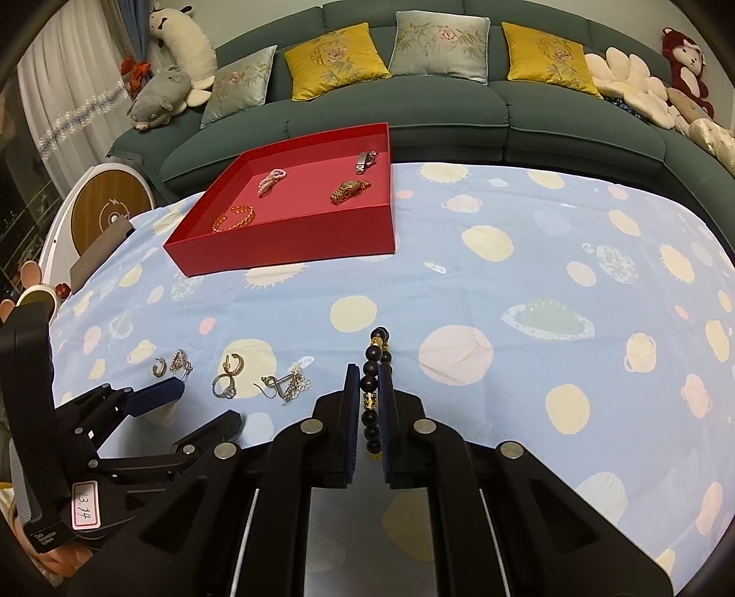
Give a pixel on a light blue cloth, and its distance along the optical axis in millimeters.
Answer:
(506, 298), 192 millimeters

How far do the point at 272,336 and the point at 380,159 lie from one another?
0.295m

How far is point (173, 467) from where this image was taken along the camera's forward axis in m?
0.094

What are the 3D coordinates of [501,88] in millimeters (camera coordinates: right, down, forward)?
(464, -726, 699)

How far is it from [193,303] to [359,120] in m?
0.747

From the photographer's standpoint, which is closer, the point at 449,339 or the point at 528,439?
the point at 528,439

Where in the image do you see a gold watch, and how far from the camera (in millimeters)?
(348,191), 308 millimeters

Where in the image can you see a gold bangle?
(234, 218)

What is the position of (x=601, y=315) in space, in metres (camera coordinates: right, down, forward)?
(0.181, 0.013, 0.164)

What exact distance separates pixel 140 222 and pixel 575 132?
3.903ft

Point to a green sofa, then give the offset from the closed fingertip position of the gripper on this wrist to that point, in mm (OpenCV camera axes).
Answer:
[436, 120], offset (197, -554, 560)

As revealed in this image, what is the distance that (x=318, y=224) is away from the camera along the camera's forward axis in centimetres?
21.9

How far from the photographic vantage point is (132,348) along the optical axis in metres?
0.226

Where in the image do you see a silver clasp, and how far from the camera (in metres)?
(366, 162), 0.354 metres

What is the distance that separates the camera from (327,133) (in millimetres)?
367

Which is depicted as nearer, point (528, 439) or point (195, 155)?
point (528, 439)

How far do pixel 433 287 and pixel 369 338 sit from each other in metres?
0.063

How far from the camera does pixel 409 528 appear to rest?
0.364ft

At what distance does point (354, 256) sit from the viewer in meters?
0.247

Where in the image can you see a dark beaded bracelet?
(370, 395)

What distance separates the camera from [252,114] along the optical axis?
2.987ft

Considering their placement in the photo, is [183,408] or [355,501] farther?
[183,408]

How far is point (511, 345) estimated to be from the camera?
16.9cm
